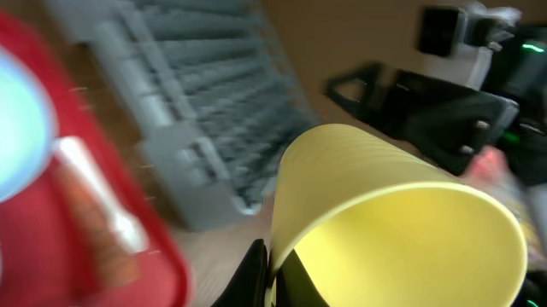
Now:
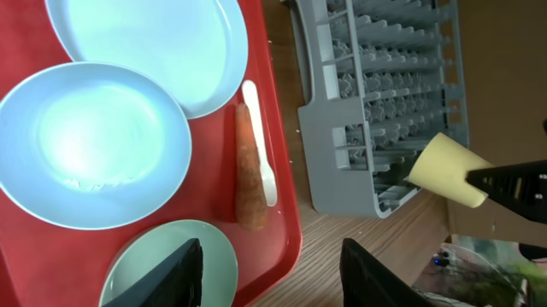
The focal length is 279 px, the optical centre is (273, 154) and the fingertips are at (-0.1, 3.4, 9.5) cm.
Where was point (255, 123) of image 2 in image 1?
[94, 175]
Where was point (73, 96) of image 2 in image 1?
out of view
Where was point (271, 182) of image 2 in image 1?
[131, 228]
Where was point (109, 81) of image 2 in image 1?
out of view
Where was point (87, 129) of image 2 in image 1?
out of view
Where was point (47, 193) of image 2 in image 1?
out of view
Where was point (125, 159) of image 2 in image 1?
out of view
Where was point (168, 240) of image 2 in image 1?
out of view
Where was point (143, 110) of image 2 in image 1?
out of view
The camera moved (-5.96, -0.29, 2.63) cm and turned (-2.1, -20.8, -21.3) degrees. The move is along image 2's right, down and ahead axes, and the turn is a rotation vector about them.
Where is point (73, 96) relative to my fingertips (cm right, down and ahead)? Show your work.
Same point in image 1: out of view, so can't triangulate
Depth by eye ≈ 20.7 cm
Right of the camera ≈ -15.1 cm
Down from the camera ≈ -4.4 cm
From the fingertips = (right, down, depth) − fingertips = (-15.1, -4.4, 20.7) − (-0.1, 3.4, 9.5) = (-15.0, -7.8, 11.2) cm
Between the fingers? no
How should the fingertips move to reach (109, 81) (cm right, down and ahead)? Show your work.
Same point in image 1: out of view, so can't triangulate
Depth by eye ≈ 21.3 cm
Right of the camera ≈ -12.7 cm
Down from the camera ≈ -5.7 cm
From the fingertips = (right, down, depth) − fingertips = (-12.7, -5.7, 21.3) − (-0.1, 3.4, 9.5) = (-12.6, -9.1, 11.8) cm
Between the fingers? no
